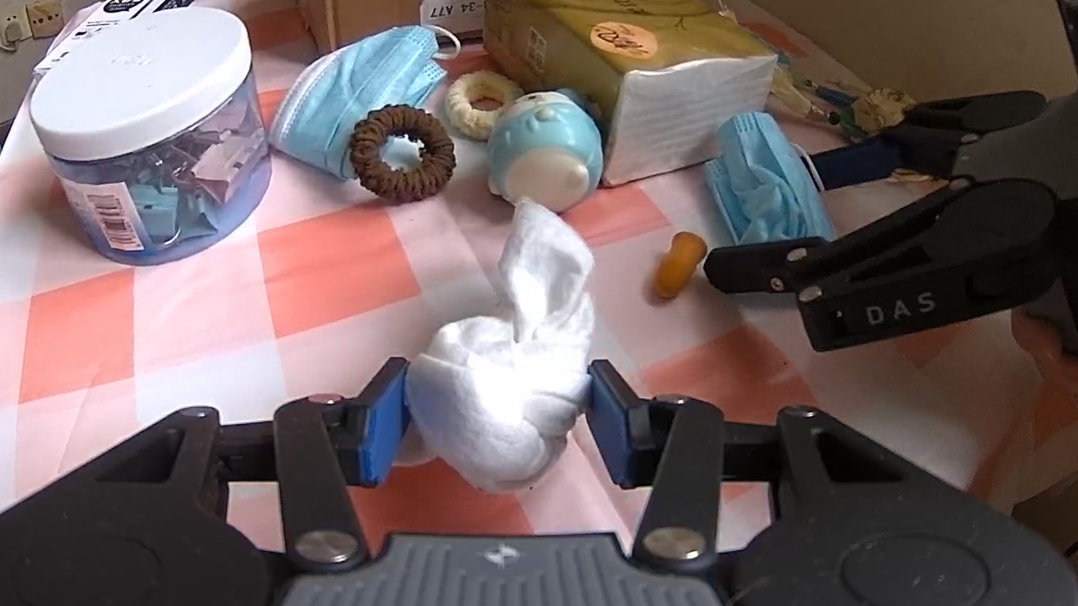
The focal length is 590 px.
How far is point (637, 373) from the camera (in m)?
0.193
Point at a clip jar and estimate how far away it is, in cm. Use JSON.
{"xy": [150, 127], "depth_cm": 17.8}
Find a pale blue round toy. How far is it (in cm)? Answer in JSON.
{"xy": [548, 155], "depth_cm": 21.8}
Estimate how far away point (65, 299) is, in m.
0.197
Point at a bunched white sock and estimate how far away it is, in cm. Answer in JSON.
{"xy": [539, 286], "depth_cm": 15.0}
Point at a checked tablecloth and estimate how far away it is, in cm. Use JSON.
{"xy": [189, 286], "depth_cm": 20.9}
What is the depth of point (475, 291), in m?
0.215
